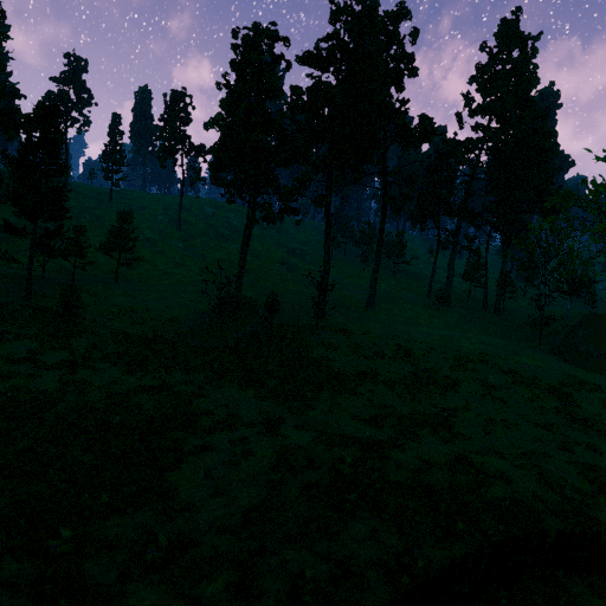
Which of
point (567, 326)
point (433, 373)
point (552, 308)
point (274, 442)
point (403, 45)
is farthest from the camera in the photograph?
point (552, 308)

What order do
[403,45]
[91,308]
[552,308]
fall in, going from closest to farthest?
[91,308], [403,45], [552,308]

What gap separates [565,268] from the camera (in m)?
42.9

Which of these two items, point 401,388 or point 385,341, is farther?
point 385,341

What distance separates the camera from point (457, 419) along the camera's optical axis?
21.8 m

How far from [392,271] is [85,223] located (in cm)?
5413

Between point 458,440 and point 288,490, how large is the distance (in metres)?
11.0

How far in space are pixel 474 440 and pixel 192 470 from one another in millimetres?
13872

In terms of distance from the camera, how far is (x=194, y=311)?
40499 mm

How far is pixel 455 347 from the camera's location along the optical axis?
36536mm

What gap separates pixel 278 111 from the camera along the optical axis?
38899mm

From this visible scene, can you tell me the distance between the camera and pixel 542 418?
2342 centimetres

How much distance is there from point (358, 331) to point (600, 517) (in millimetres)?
26027

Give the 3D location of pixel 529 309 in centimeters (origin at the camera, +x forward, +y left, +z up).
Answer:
(6347, -3909, -105)

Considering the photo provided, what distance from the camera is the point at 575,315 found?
5740 cm

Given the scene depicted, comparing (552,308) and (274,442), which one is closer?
(274,442)

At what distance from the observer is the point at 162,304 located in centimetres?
4127

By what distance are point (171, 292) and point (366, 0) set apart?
40375 millimetres

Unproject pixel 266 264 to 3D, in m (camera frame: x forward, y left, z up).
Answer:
(66.74, 6.26, 6.91)

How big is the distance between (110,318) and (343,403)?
22589mm

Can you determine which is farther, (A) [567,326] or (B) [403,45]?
(A) [567,326]

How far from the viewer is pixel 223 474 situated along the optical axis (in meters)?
13.5

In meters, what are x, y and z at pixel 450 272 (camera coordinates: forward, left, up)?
(57.73, -23.03, 4.78)
